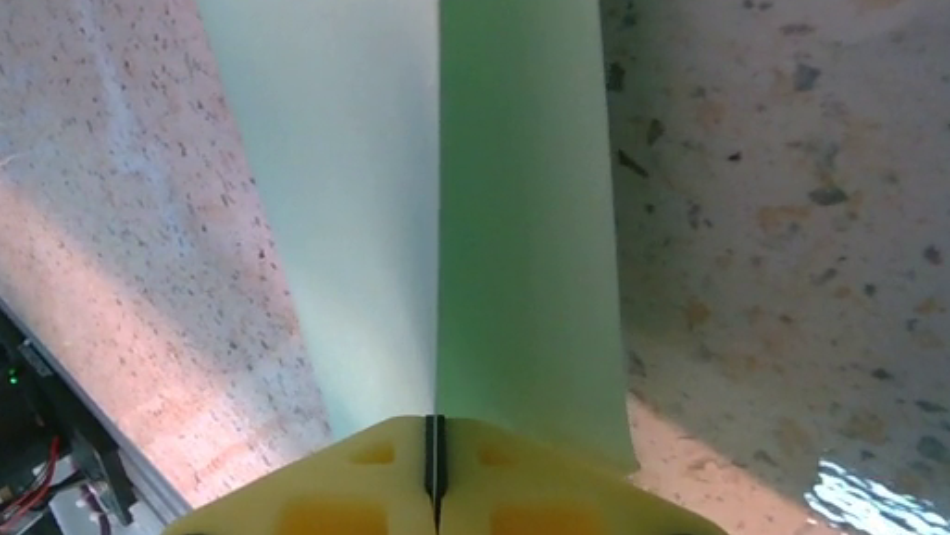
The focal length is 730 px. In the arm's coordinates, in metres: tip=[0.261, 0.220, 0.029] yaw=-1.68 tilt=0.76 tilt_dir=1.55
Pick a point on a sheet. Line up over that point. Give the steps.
Sheet: at (369, 67)
Going straight down, the gripper lands at: (545, 363)
Offset right in the image ≈ -0.029 m
Offset up in the image ≈ 0.040 m
Image right, in the arm's axes = (cos(yaw), sin(yaw)) = (cos(-1.68), sin(-1.68)) = (-0.109, -0.994)
Image up, in the arm's axes = (-sin(yaw), cos(yaw)) = (0.994, -0.109)
Move = offset right × image right + offset up × image up = -0.029 × (-0.109, -0.994) + 0.040 × (0.994, -0.109) = (0.043, 0.024) m
Target = tip + move = (0.261, 0.220) + (0.043, 0.024) = (0.304, 0.244) m
Distance to move = √(0.043² + 0.024²) = 0.049 m
Already lined up (within 0.02 m)? 0.049 ≥ 0.02, so no
